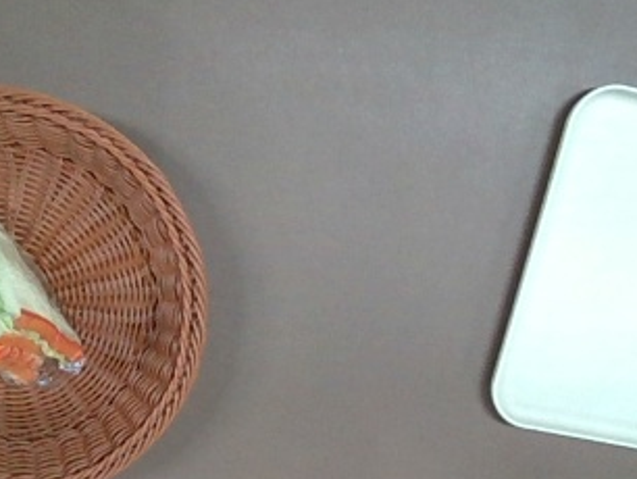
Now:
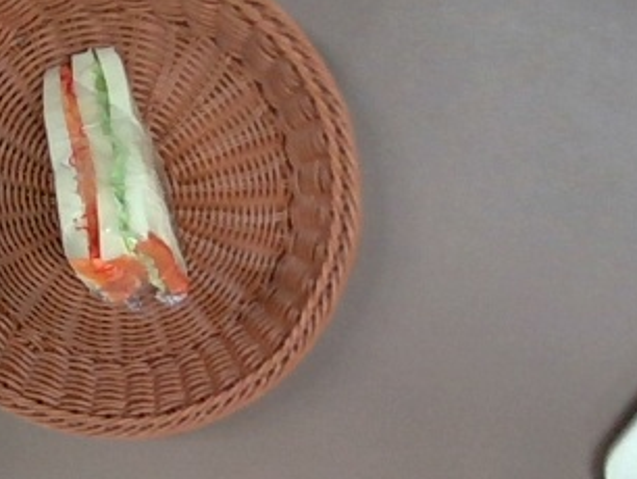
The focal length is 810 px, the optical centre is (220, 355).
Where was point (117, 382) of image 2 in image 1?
[53, 451]
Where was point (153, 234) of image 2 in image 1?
[26, 310]
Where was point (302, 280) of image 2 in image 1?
[174, 317]
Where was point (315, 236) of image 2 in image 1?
[172, 279]
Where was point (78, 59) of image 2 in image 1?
out of view
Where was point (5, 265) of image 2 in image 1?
out of view
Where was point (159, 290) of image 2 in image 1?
[59, 361]
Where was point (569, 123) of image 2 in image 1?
[351, 127]
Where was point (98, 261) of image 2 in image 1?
out of view
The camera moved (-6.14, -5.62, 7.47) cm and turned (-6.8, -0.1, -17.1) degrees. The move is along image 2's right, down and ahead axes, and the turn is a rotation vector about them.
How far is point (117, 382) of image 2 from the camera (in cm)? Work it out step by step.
In image 1: (53, 451)
Lens distortion: small
Without the rotation = (53, 451) rotated by (6.8, 0.1, 17.1) degrees = (48, 303)
Shift in y = 303 - 382 = -79 px
Pixels from centre = 303 - 355 = -52 px
Depth = (focal length · move down - pixels from centre · move ahead) / shift = (810 · (-5.62) - (-52) · 7.47) / (-79) = (-4552.2 - (-388.44)) / (-79) = -4163.76 / (-79) = 52.7 cm
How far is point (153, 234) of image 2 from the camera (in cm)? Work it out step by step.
In image 1: (26, 310)
Lens distortion: small
Without the rotation = (26, 310) rotated by (6.8, 0.1, 17.1) degrees = (61, 158)
Shift in x = 61 - 153 = -92 px
Pixels from centre = 61 - 220 = -159 px
Depth = (focal length · move right - pixels from centre · move ahead) / shift = (810 · (-6.14) - (-159) · 7.47) / (-92) = (-4973.4 - (-1187.73)) / (-92) = -3785.67 / (-92) = 41.1 cm
